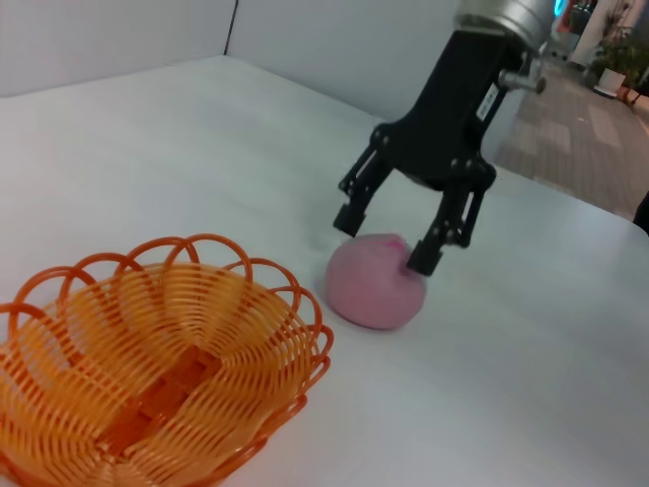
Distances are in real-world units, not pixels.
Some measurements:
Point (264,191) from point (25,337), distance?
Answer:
295 mm.
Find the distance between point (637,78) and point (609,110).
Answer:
652 mm.
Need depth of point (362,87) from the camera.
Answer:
827 mm.
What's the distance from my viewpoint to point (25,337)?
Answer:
245 mm.
